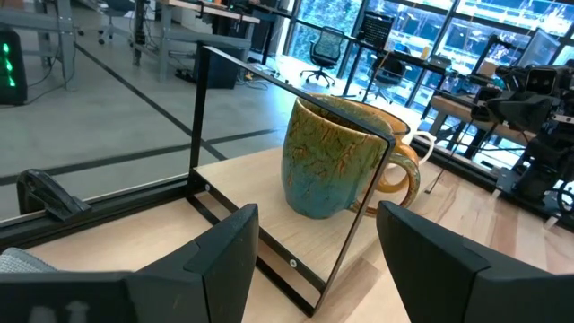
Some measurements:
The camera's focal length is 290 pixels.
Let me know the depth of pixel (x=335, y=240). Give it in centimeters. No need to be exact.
29 centimeters

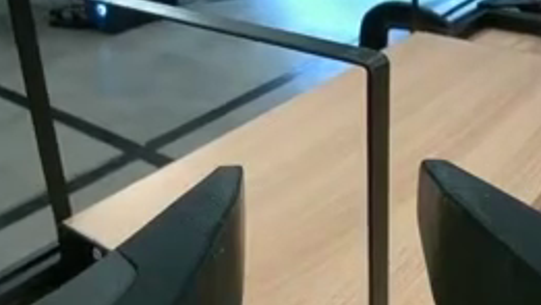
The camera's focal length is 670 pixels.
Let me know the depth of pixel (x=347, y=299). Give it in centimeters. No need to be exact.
30 centimeters

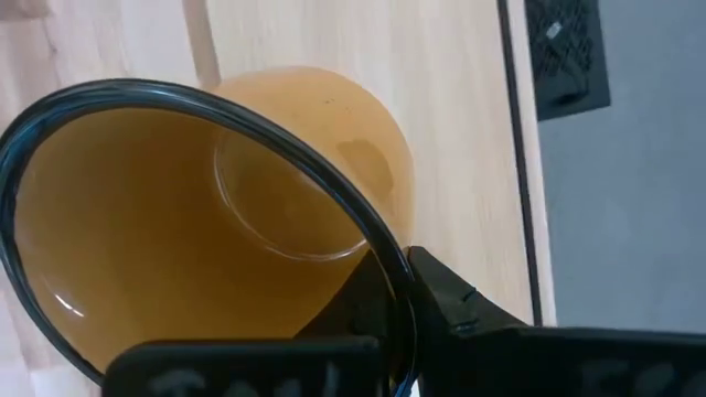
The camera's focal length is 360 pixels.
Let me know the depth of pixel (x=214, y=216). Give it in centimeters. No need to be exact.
16 centimeters

